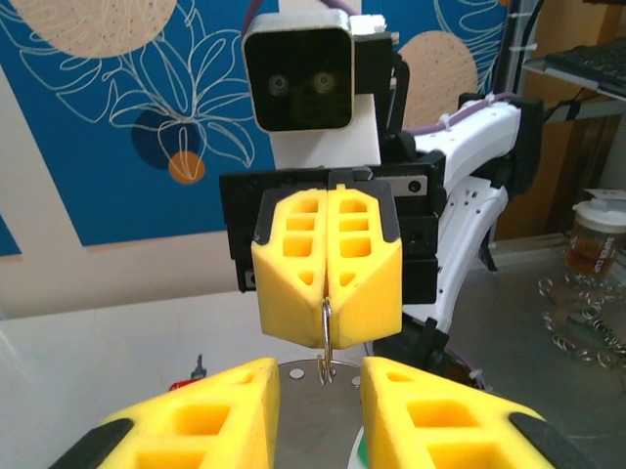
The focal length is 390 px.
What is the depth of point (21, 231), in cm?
69.6
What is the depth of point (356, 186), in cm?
15.3
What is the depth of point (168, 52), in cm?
57.5
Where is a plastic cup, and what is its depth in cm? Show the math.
Pixel: (599, 230)
Edge pixels: (591, 275), (604, 200)
Span in the image = √((604 − 591)² + (275 − 200)²) = 76 px
Real span ≈ 14.1 cm
Distance from the camera = focal length × real span ÷ span in the image = 390 × 14.1 ÷ 76 = 72.4 cm
